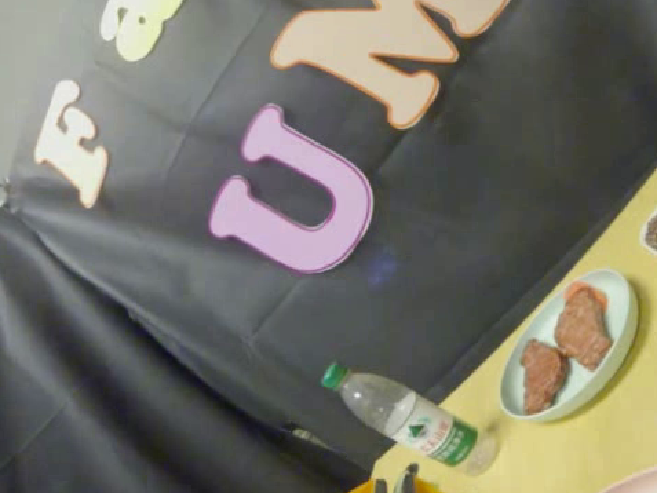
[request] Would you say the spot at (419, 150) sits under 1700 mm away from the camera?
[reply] yes
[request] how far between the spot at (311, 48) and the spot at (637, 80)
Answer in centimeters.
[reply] It comes to 56.3 cm.
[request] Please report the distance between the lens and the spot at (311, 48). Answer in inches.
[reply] About 29.6 in.
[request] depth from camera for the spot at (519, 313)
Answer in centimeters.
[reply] It's roughly 77.1 cm from the lens.
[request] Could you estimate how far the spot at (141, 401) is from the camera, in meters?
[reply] About 0.906 m.
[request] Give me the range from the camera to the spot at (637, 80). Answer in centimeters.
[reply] Approximately 57.9 cm.
